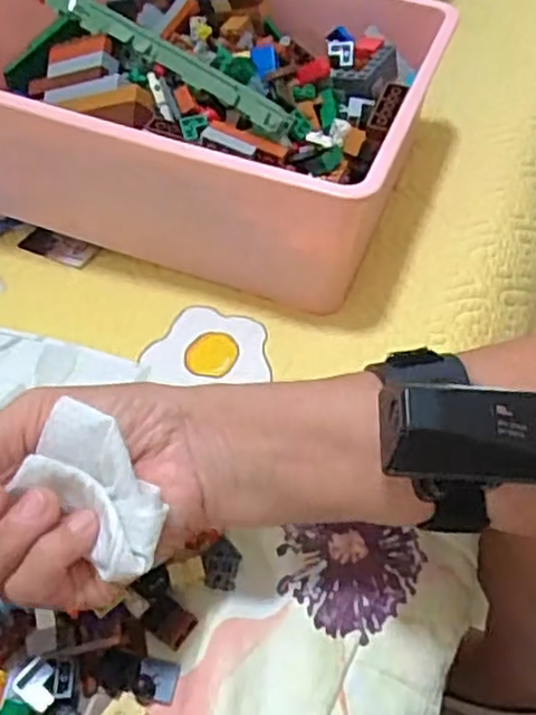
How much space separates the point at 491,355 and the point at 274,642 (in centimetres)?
15.5

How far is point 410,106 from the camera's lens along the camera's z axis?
0.442m

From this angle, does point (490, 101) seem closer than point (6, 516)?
No

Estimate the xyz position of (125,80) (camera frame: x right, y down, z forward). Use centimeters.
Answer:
(-8.8, -17.1, 46.2)

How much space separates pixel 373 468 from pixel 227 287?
21.9 centimetres

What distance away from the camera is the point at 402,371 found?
12.29 inches

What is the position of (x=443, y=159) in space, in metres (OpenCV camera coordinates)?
(0.136, -0.153, 0.578)

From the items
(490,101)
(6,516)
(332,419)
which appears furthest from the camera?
(490,101)

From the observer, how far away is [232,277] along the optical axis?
485 millimetres

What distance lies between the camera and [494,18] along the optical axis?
71.0 cm

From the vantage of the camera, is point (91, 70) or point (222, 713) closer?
point (222, 713)

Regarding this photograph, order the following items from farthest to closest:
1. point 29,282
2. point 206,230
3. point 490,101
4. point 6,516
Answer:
point 490,101, point 29,282, point 206,230, point 6,516

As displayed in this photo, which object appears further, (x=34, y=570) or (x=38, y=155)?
(x=38, y=155)

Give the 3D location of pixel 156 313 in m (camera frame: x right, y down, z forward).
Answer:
(-0.070, -0.028, 0.474)

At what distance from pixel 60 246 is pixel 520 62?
43.9 centimetres

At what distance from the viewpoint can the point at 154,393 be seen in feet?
1.022

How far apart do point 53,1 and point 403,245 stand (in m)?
0.291

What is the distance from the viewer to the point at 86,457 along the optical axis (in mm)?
290

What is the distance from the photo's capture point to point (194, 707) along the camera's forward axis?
0.317 m

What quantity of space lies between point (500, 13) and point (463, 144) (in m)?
0.229

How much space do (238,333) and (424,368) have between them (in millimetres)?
169

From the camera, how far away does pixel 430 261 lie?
50.0 centimetres

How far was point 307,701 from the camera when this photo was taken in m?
0.318
